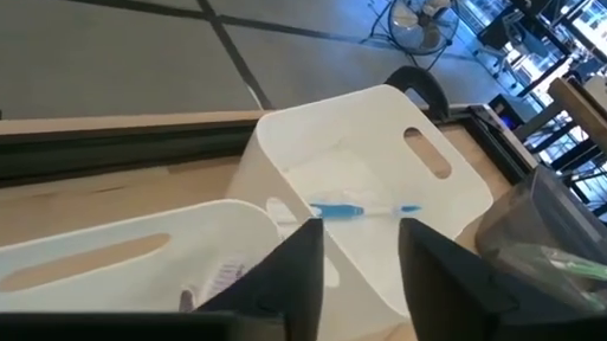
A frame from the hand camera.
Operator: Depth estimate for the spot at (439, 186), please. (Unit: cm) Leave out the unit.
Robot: 34.1
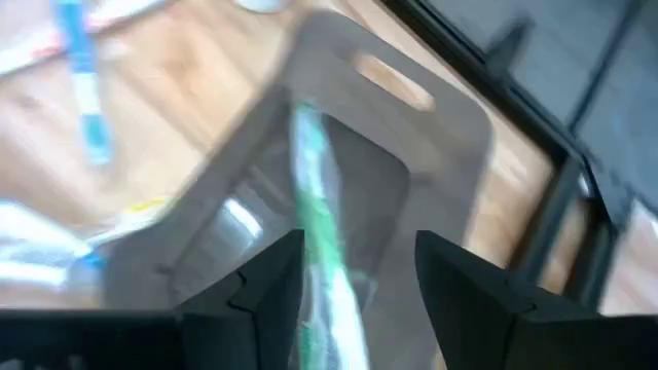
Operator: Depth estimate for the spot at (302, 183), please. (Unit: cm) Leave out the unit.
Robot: 23.6
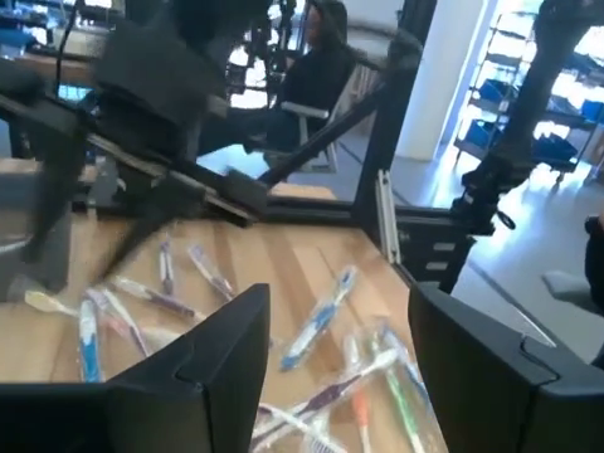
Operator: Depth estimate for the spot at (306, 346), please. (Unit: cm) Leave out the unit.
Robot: 40.5
